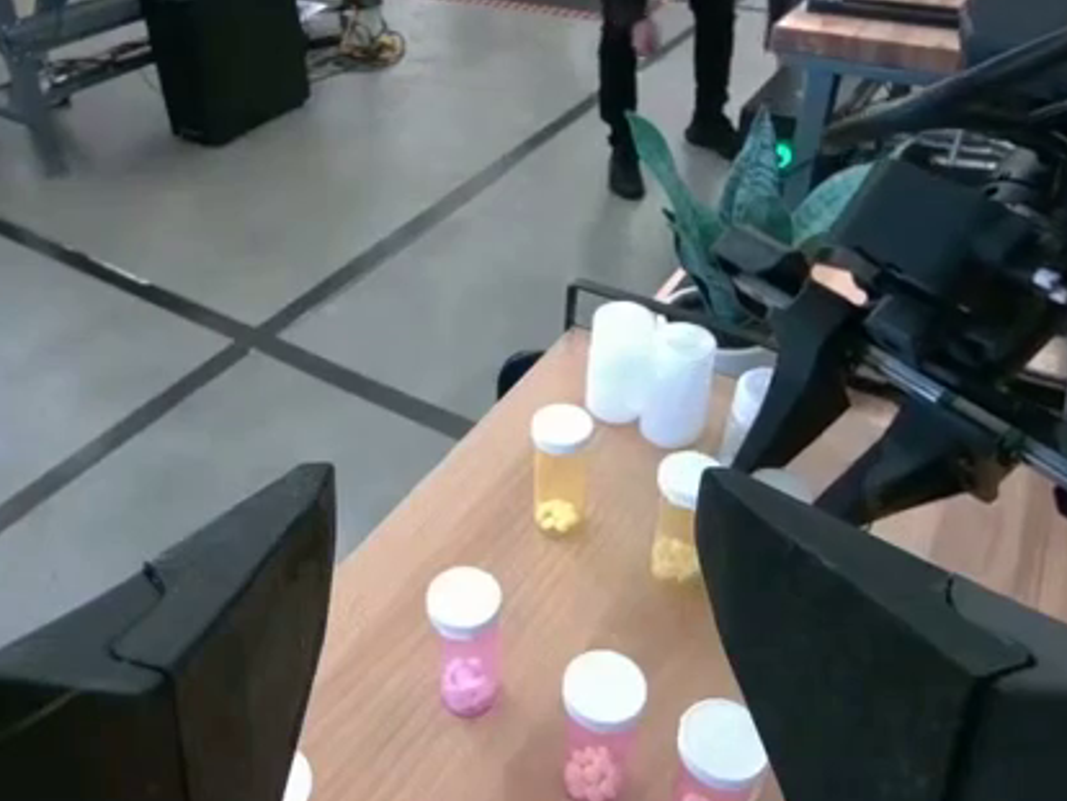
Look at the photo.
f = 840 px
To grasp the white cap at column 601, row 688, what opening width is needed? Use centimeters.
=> Around 2.6 centimeters, I'd say.
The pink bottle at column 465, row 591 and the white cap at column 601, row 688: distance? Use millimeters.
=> About 59 millimeters, straight-line.
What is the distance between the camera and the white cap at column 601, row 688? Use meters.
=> That's 0.267 meters.
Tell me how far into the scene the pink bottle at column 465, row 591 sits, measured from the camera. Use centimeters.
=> 29.9 centimeters or so.
